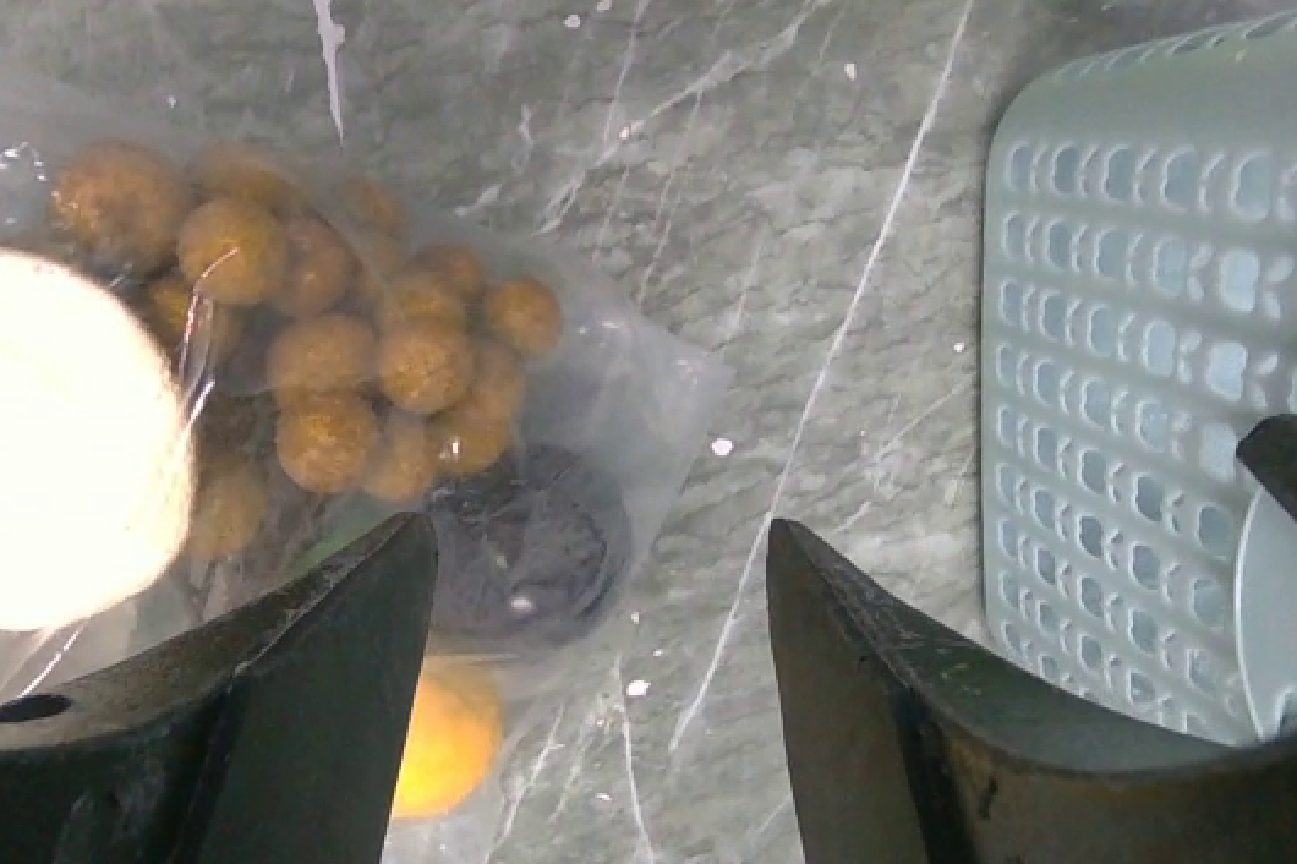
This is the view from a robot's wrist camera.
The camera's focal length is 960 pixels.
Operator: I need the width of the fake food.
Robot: Approximately 22mm.
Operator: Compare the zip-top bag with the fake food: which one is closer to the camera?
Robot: The fake food.
